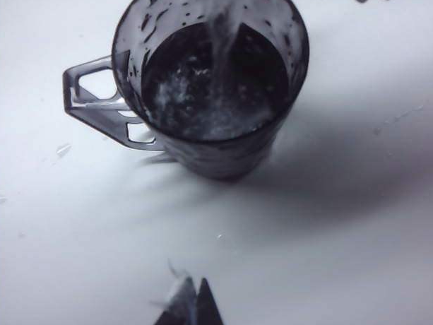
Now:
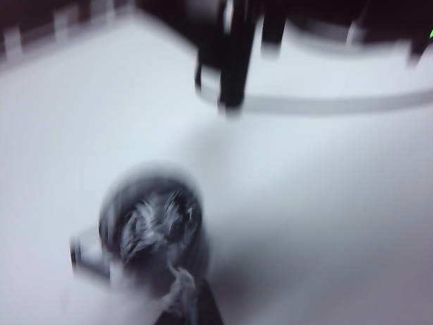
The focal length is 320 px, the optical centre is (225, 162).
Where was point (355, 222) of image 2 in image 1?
out of view
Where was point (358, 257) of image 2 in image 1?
out of view
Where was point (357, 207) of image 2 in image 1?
out of view
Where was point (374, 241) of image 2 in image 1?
out of view
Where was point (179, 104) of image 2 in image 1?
out of view
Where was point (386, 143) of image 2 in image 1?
out of view
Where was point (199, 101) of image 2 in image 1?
out of view
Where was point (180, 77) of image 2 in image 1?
out of view
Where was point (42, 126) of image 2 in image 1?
out of view
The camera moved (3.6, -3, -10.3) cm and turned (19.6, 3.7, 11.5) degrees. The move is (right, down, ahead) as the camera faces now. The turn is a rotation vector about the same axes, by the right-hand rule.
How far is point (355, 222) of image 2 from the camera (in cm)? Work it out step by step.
Match in image 1: out of view, so can't triangulate
Estimated depth ≈ 32.6 cm
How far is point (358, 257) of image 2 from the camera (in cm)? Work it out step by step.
Match in image 1: out of view, so can't triangulate
Estimated depth ≈ 30.9 cm
